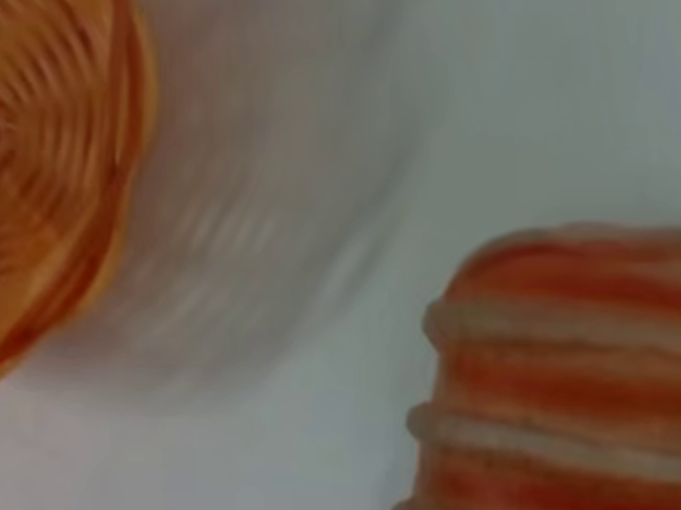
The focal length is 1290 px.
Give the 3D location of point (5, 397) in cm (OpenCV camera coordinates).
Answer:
(-7.4, 3.2, 29.6)

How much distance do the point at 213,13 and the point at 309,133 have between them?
0.04 metres

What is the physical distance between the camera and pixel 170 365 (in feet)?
0.94

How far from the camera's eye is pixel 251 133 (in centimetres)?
28.8

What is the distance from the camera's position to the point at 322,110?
283 millimetres

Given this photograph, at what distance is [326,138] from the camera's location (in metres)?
0.28

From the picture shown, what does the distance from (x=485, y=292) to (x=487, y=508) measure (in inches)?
1.48

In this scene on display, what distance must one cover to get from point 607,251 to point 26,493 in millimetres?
143

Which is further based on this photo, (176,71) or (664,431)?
(176,71)

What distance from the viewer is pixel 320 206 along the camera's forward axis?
0.919 feet

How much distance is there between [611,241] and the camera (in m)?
0.23

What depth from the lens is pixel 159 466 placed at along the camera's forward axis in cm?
28.2

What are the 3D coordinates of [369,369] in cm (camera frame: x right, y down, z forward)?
(0.6, 2.4, 27.1)

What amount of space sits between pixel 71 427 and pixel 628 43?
146 mm

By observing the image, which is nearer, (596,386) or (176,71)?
(596,386)

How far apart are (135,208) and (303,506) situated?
0.08m

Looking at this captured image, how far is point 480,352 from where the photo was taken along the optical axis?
0.739 ft

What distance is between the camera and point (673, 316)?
0.22 meters

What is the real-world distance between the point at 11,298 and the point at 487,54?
0.11 meters

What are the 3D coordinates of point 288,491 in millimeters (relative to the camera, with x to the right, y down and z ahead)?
(-11, 50, 273)

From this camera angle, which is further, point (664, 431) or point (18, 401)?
point (18, 401)
